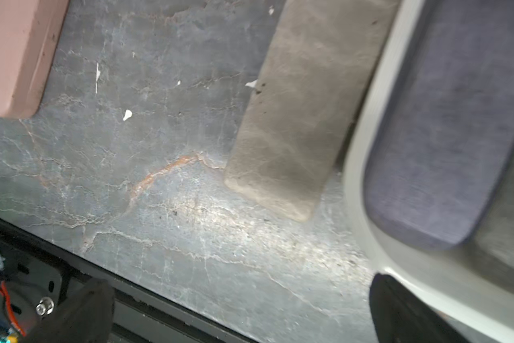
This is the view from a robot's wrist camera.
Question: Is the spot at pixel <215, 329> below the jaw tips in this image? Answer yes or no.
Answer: Yes.

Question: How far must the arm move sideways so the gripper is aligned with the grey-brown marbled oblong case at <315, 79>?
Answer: Probably 1.8 inches to the right.

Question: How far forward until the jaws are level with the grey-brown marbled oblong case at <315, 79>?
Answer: The grey-brown marbled oblong case at <315, 79> is 4.2 inches ahead.

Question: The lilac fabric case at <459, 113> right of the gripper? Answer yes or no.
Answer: yes

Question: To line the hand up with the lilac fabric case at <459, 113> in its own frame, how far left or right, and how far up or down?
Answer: The sideways and vertical offset from the gripper's axis to the lilac fabric case at <459, 113> is 4.6 inches to the right and 1.3 inches up.

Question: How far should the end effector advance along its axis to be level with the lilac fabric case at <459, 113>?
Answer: The lilac fabric case at <459, 113>: 3.0 inches.

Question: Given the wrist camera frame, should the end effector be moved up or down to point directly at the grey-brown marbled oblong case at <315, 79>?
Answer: Up, in the camera frame.

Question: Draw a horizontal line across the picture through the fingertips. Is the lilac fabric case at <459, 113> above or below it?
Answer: In the picture, the lilac fabric case at <459, 113> is above the fingertips.

